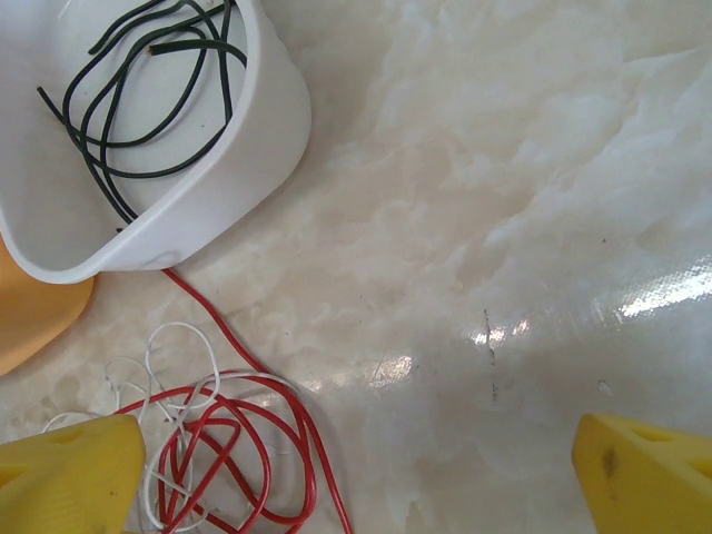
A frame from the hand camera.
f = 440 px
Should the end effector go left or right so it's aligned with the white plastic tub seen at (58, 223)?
Left.
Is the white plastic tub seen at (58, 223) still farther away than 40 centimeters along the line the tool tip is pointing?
No.
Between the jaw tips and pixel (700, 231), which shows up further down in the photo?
The jaw tips.
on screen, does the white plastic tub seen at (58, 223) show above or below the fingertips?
Above.
